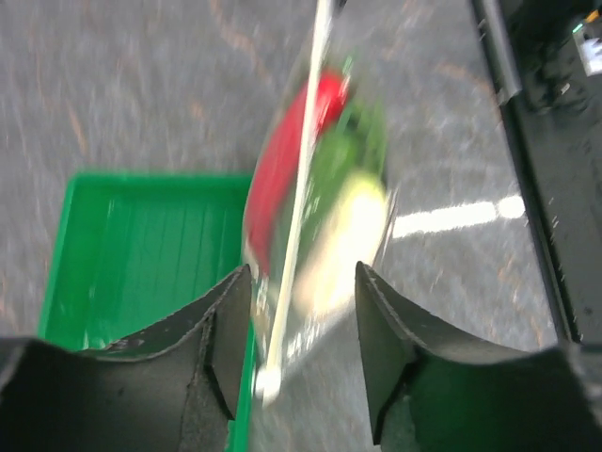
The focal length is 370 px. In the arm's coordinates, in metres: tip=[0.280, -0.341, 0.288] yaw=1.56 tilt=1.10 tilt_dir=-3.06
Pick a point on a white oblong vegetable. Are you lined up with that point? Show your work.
White oblong vegetable: at (350, 237)
Spot straight below the gripper: (335, 288)
Error right in the picture ≈ 0.013 m
Error up in the picture ≈ 0.034 m
Picture right, in the arm's axes = (cos(yaw), sin(yaw)) = (cos(1.56), sin(1.56)) = (0.011, 1.000)
Picture up, in the arm's axes = (-sin(yaw), cos(yaw)) = (-1.000, 0.011)
Move = error right × picture right + error up × picture up = 0.013 × (0.011, 1.000) + 0.034 × (-1.000, 0.011) = (-0.034, 0.013) m
Goal = tip + move = (0.280, -0.341) + (-0.034, 0.013) = (0.246, -0.328) m
Length of the move = √((-0.034)² + 0.013²) = 0.036 m
Lined up (within 0.02 m)? 0.036 ≥ 0.02, so no
